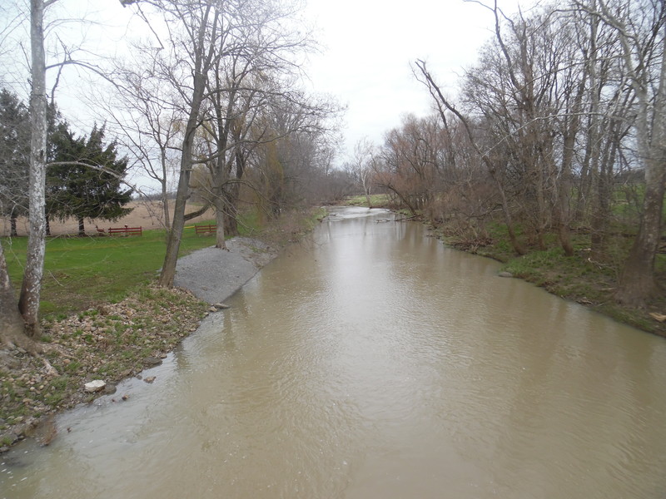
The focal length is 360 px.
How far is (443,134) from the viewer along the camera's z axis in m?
31.4

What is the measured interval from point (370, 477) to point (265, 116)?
40.8 feet

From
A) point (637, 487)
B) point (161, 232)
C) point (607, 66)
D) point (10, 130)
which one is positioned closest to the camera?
point (637, 487)

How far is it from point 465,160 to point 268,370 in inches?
977

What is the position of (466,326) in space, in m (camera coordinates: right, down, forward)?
(3.68, 2.12, 9.84)

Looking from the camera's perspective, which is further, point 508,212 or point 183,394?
point 508,212

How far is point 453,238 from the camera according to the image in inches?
960

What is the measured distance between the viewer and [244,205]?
764 inches

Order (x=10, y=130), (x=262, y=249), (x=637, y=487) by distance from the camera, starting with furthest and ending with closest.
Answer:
1. (x=262, y=249)
2. (x=10, y=130)
3. (x=637, y=487)

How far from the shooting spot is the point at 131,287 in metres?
10.9

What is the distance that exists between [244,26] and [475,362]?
9640 millimetres

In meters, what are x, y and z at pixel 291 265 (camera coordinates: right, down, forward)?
(-2.15, 0.85, 18.67)

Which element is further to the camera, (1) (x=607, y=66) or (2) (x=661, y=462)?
(1) (x=607, y=66)

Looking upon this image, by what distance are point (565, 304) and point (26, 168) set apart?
1606 centimetres

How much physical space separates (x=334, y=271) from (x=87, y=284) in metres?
9.67

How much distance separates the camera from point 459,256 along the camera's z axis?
19797 mm

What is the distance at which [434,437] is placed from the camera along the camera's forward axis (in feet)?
18.1

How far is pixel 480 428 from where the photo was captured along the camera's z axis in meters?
5.70

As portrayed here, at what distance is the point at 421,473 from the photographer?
15.8ft

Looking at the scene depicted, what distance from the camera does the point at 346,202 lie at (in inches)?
3004

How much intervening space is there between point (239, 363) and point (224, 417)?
196 cm

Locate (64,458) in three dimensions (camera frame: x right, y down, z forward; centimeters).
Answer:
(-388, 302, 516)

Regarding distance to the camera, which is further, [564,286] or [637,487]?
[564,286]
